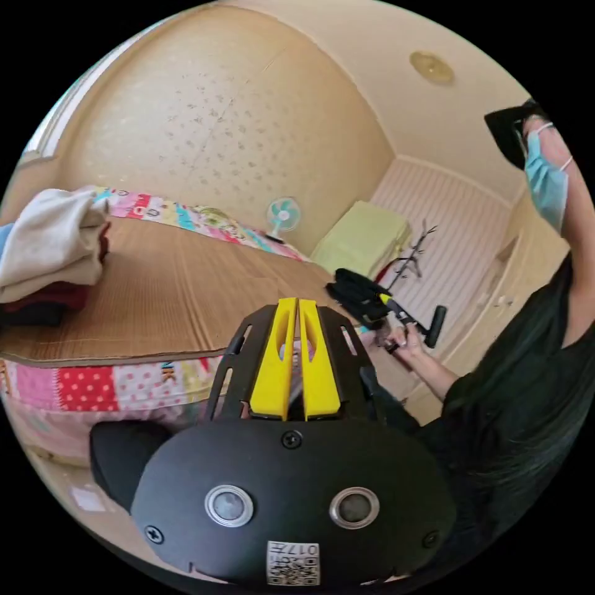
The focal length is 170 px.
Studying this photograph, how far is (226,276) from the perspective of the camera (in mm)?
605

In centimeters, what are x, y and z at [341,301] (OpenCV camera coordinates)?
(23.5, -1.5, 100.9)

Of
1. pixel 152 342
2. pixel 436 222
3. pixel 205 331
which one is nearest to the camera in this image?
pixel 152 342

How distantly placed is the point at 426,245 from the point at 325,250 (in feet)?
5.01

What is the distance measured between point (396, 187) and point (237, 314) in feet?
10.40

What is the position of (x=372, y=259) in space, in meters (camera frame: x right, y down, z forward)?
(0.947, -0.592, 2.153)

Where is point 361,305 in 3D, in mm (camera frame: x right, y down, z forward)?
(340, 6, 946)

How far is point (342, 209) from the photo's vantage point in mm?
2360

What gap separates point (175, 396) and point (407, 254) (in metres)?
2.78

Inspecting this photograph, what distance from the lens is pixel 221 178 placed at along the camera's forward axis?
1276 mm

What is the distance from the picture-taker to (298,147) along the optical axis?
4.680ft

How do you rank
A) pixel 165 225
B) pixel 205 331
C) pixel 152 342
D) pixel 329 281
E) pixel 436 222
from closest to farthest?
pixel 152 342
pixel 205 331
pixel 165 225
pixel 329 281
pixel 436 222

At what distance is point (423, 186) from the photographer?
1967mm

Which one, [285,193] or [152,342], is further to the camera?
[285,193]

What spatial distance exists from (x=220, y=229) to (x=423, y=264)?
2.52 metres

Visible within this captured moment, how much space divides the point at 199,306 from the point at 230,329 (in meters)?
0.10

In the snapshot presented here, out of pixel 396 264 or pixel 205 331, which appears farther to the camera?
pixel 396 264

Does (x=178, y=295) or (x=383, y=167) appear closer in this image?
(x=178, y=295)

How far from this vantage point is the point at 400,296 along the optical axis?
2312 mm

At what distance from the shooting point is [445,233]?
1.85 m

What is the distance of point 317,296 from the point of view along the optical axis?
0.92 meters

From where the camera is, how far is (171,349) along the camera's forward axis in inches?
10.10

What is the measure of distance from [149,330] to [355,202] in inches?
114.98
